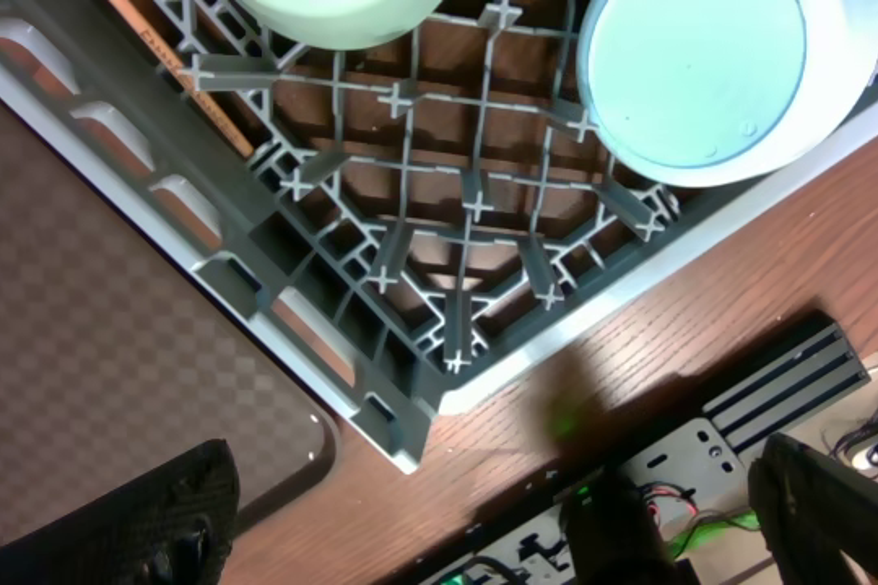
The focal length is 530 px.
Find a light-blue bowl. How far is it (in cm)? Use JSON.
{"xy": [703, 82], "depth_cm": 20.2}
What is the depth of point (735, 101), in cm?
19.9
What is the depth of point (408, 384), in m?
0.309
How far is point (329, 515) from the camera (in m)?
0.406
